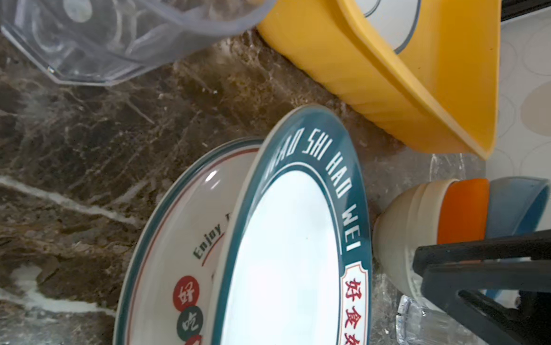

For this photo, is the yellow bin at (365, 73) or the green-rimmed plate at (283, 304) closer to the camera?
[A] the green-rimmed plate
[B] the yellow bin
A
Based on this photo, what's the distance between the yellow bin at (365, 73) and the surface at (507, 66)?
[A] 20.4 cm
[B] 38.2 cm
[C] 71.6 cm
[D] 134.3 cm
C
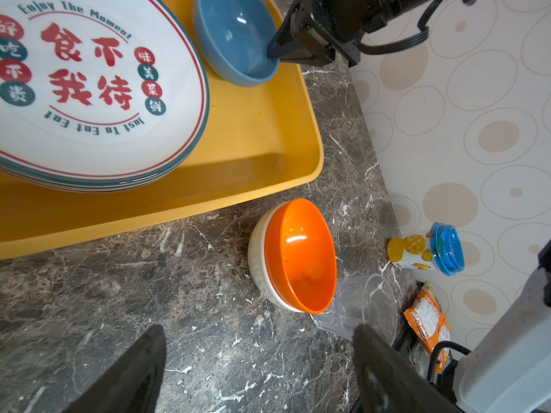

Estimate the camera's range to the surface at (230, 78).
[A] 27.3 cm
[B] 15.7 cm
A
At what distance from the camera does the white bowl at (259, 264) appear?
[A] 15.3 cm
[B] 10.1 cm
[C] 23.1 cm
C
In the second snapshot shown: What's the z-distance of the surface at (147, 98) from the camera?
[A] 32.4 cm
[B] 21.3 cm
B
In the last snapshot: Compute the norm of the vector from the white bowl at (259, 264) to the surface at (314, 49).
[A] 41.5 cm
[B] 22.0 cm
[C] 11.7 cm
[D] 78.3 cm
B
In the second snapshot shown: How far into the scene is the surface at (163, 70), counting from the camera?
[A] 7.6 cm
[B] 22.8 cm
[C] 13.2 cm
B
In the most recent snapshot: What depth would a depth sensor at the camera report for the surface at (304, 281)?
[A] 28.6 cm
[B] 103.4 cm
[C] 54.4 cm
A
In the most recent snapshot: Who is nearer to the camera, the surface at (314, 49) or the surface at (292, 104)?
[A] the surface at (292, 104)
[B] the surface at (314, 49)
B
